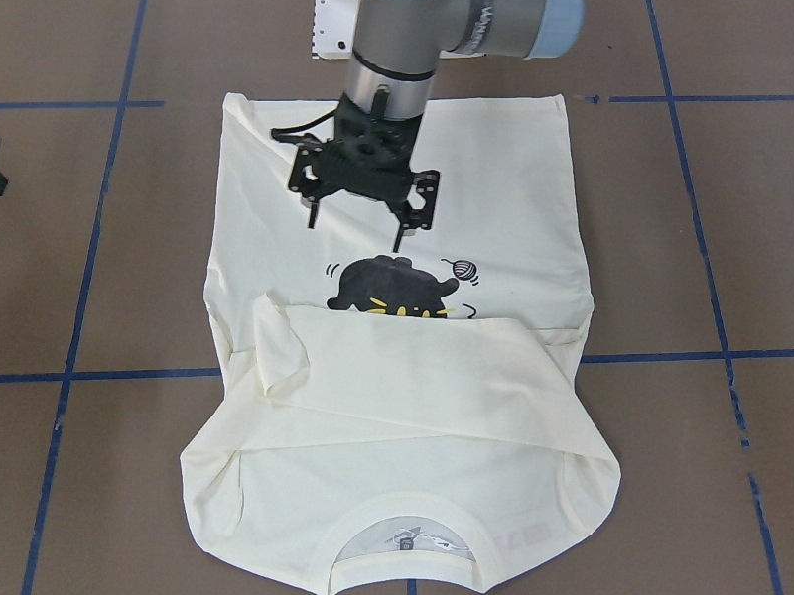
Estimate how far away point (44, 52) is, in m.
1.011
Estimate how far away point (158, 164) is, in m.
0.933
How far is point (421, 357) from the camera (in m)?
0.832
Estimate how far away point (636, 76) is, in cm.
104.0
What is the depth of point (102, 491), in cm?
75.5
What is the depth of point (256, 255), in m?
0.882
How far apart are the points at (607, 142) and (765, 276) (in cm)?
28.2
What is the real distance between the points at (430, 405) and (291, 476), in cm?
17.6
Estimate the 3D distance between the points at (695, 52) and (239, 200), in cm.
72.2
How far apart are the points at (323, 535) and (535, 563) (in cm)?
23.3
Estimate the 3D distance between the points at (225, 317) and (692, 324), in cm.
58.6
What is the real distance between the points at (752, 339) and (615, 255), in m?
0.202
